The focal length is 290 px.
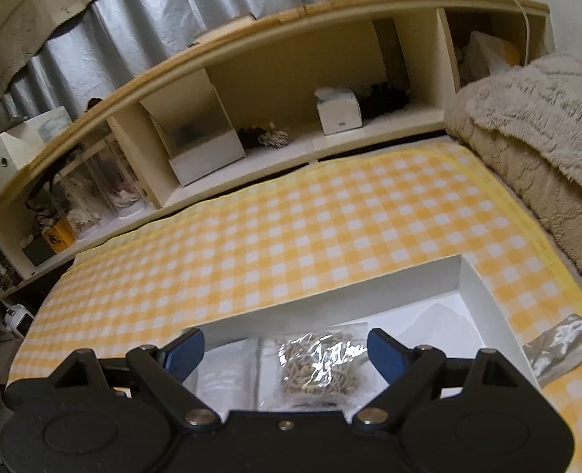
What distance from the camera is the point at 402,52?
640mm

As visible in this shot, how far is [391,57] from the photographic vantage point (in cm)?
66.0

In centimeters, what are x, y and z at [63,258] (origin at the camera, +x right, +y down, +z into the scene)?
(-69.2, 5.3, 69.5)

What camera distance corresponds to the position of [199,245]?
49.0 centimetres

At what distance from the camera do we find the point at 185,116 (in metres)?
0.669

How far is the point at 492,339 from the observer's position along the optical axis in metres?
0.206

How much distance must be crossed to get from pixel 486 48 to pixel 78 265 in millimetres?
1182

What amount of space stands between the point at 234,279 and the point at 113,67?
80.5 cm

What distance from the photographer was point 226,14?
2.058 feet

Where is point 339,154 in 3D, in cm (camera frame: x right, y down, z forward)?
(10.1, -17.0, 58.7)

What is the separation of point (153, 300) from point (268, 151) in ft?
1.362

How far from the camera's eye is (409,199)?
1.353 feet

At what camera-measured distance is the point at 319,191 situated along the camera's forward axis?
496mm

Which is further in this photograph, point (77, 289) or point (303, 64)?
point (303, 64)

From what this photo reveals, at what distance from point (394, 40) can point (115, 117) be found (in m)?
0.709

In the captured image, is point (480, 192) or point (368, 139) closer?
point (480, 192)

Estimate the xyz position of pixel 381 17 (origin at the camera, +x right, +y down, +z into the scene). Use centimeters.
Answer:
(23.7, -58.0, 58.9)

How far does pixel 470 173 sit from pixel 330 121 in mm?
321

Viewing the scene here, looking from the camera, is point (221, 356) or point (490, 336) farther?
point (221, 356)

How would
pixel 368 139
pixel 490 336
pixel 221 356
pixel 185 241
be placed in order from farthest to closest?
pixel 368 139 → pixel 185 241 → pixel 221 356 → pixel 490 336

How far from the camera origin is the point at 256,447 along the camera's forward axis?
0.044 metres

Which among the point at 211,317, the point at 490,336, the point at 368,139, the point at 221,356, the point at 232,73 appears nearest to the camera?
the point at 490,336

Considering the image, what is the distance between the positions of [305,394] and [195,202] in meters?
0.495
